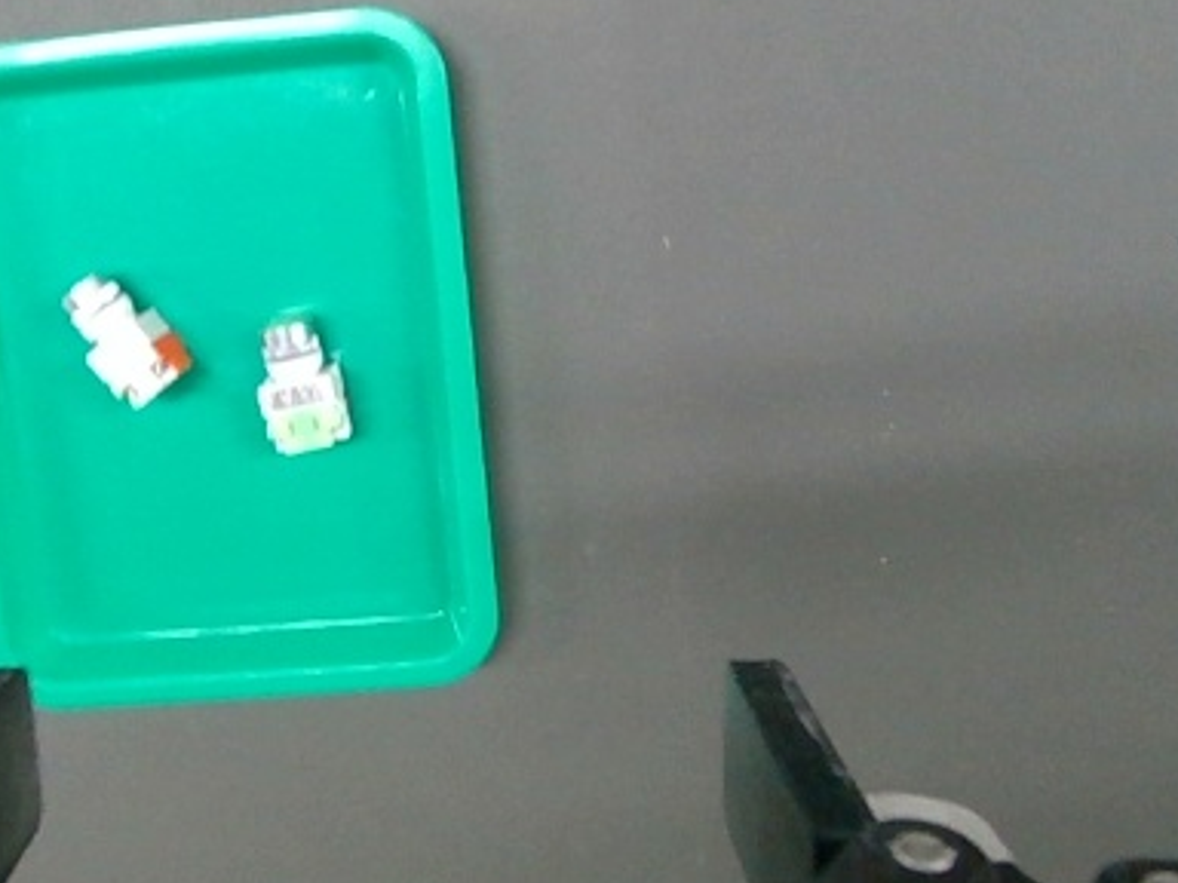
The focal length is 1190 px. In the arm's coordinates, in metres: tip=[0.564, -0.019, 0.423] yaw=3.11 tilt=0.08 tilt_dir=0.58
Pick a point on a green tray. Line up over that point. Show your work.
Green tray: pixel (256, 173)
Going straight down, the gripper lands at: (493, 307)
Offset right in the image ≈ -0.114 m
Offset up in the image ≈ 0.067 m
Image right, in the arm's axes = (cos(yaw), sin(yaw)) = (cos(3.11), sin(3.11)) = (-1.000, 0.032)
Image up, in the arm's axes = (-sin(yaw), cos(yaw)) = (-0.032, -1.000)
Move = offset right * image right + offset up * image up = -0.114 * (-1.000, 0.032) + 0.067 * (-0.032, -1.000) = (0.112, -0.071) m
Target = tip + move = (0.564, -0.019) + (0.112, -0.071) = (0.676, -0.090) m
Distance to move = sqrt(0.112^2 + (-0.071)^2) = 0.133 m
Lined up before moving (within 0.02 m)? 0.133 >= 0.02, so no
